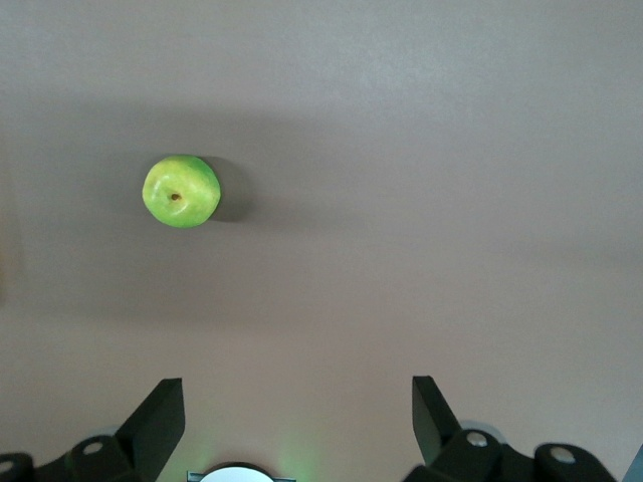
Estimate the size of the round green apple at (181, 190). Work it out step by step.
Real size ≈ 7.8 cm
Edge pixels: (148, 174), (215, 207)
Size in pixels = √((215 − 148)² + (207 − 174)²) = 75 px
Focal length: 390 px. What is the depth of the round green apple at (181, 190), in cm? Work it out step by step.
Distance = focal length × real size ÷ size in pixels = 390 × 7.8 ÷ 75 = 40.6 cm
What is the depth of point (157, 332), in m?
0.554
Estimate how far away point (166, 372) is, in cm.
58.0
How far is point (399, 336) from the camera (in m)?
0.567
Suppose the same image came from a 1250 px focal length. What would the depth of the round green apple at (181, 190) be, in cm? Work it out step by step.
Distance = focal length × real size ÷ size in pixels = 1250 × 7.8 ÷ 75 = 130.0 cm
